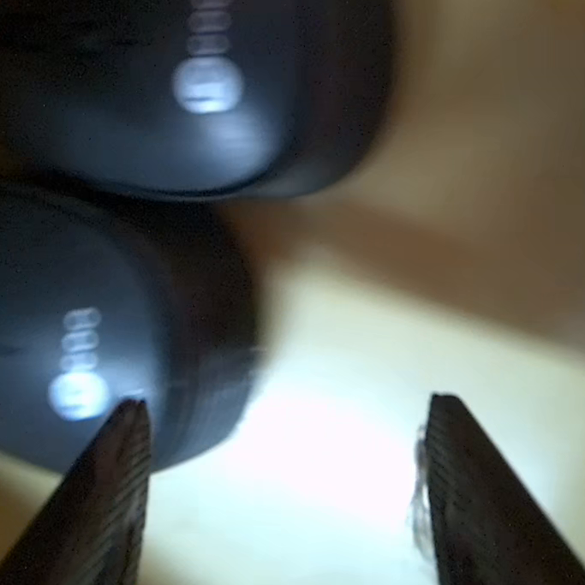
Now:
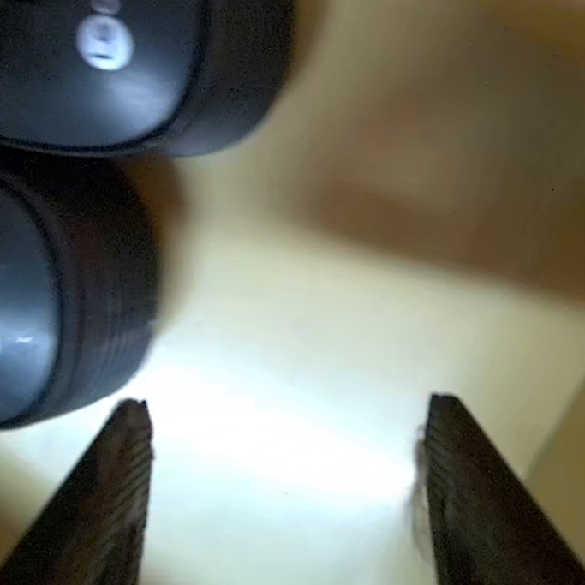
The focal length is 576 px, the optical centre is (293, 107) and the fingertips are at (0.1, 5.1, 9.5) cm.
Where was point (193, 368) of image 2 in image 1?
[289, 427]
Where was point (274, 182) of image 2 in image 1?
[382, 238]
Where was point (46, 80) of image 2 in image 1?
[144, 124]
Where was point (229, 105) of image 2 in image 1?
[326, 149]
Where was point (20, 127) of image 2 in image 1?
[118, 170]
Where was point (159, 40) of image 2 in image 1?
[263, 81]
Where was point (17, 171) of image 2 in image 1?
[121, 216]
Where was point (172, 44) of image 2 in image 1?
[274, 85]
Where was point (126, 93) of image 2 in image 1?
[225, 136]
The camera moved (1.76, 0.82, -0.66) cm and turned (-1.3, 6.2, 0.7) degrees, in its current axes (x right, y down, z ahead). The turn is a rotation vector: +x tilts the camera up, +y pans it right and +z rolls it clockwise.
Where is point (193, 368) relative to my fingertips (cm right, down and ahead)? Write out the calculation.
Same point in image 1: (289, 427)
Lens distortion: small
With the camera's turn undone = (289, 427) rotated by (1.3, -6.2, -0.7) degrees = (231, 412)
Shift in y = 412 − 368 = 44 px
Pixels from centre = 412 − 107 = 305 px
Depth = (focal length × move down − pixels from centre × move ahead) / shift = (576 × 0.82 − 305 × (-0.66)) / 44 = (472.32 − (-201.3)) / 44 = 673.62 / 44 = 15.3 cm
Right of the camera ≈ -2.7 cm
Down from the camera ≈ 6.4 cm
Offset = (right, down, depth) − fingertips = (-2.7, 6.4, 15.3) − (0.1, 5.1, 9.5) = (-2.8, 1.3, 5.8) cm
If I closed now, would that point be between the fingertips? no
